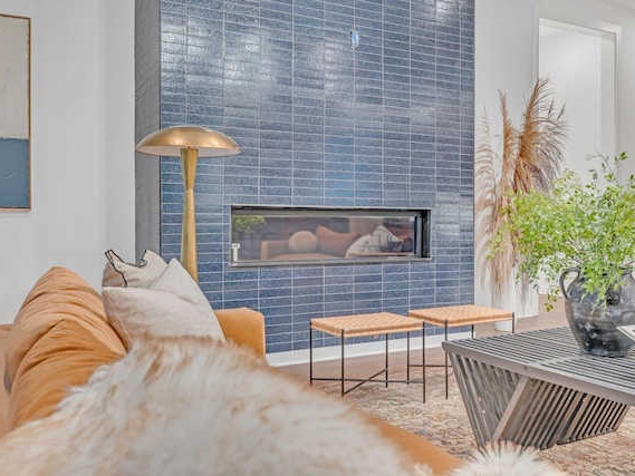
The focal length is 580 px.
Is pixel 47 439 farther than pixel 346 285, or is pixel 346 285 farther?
pixel 346 285

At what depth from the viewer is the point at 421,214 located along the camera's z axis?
4.56m

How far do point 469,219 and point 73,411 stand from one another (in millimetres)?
4556

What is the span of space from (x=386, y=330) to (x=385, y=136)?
1.89m

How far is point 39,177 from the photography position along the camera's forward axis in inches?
141

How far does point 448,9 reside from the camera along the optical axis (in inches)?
181

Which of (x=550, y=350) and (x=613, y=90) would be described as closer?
(x=550, y=350)

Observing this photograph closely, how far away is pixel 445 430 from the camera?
260 cm

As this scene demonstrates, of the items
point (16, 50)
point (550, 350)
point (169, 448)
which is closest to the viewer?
point (169, 448)

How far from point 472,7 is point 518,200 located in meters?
3.11

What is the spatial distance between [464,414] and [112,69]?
3.05 metres

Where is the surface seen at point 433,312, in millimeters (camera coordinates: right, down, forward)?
(660, 425, 3281)

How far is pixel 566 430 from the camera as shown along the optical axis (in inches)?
93.5

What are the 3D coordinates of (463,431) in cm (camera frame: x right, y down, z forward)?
(66, 87, 259)

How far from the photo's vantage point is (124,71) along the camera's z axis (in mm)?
3869

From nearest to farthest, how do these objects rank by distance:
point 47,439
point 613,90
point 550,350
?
point 47,439, point 550,350, point 613,90

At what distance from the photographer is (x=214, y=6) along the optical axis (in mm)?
3723

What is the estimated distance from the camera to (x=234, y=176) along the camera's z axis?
3.80 m

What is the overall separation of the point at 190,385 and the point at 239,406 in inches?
1.3

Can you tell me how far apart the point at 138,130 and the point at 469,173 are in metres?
2.60

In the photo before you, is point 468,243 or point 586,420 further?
point 468,243

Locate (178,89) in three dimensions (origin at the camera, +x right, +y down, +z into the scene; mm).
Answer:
(-874, -930, 3609)

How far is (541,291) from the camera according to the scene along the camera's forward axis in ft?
23.9
